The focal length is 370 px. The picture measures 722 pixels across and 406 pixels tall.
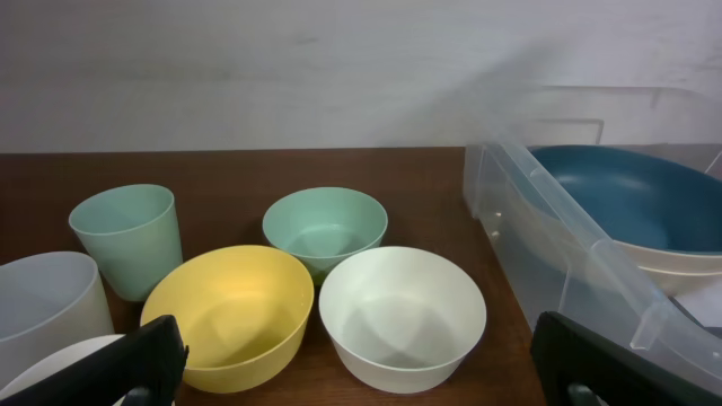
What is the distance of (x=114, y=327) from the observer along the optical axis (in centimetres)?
30.0

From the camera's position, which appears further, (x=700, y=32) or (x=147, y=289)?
(x=700, y=32)

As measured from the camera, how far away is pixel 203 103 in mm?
573

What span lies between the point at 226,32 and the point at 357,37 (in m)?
0.188

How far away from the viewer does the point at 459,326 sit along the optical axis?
0.286 metres

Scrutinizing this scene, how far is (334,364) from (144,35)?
0.525 meters

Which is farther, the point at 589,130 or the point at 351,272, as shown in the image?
the point at 589,130

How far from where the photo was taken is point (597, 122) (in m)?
0.626

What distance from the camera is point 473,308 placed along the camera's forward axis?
0.902ft

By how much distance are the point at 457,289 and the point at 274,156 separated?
39.8cm

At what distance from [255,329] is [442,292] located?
0.157m

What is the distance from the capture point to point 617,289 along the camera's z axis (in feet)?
0.561

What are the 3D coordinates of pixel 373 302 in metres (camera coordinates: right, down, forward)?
(0.010, 0.086, 0.318)

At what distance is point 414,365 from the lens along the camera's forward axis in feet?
0.897

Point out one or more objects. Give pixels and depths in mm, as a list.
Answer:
- white bowl (403, 316): 309 mm
- container (564, 249): 228 mm

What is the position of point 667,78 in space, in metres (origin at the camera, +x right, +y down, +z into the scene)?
(0.500, -0.205, 0.593)

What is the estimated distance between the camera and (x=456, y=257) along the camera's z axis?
0.381 meters

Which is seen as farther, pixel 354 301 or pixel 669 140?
pixel 669 140
